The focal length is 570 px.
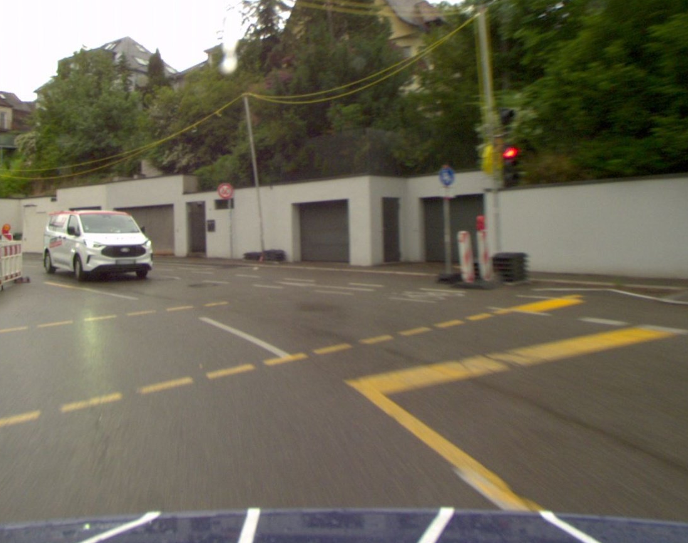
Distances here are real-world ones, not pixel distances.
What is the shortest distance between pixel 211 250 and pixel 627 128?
1503 centimetres

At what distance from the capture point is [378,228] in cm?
1790

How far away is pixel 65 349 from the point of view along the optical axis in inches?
283

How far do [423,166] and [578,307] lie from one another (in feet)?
32.7

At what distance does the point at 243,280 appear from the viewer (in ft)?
50.1

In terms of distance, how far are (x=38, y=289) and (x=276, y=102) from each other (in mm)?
10733

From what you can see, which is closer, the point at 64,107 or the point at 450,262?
the point at 450,262

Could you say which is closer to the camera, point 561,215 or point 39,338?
point 39,338

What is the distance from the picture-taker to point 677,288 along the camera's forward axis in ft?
40.7

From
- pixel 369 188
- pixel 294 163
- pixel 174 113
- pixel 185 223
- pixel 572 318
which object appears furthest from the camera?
pixel 174 113

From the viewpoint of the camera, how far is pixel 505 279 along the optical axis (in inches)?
491

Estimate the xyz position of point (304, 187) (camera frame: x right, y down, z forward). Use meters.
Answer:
(-1.51, -2.88, 19.24)

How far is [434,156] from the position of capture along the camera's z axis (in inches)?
740

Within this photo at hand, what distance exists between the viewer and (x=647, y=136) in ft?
42.5

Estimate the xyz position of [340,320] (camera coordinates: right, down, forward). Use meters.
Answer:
(-0.15, 0.76, 9.16)

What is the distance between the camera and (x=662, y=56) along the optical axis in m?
12.3

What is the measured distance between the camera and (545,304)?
10.7 metres

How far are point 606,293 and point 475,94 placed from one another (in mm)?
6812

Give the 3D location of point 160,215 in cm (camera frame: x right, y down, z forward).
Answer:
(-842, -249, 2457)

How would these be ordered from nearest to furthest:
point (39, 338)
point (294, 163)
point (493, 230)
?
1. point (39, 338)
2. point (493, 230)
3. point (294, 163)

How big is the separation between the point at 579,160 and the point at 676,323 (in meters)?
5.85

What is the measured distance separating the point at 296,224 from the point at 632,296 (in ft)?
36.3

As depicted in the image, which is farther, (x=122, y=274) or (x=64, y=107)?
(x=64, y=107)
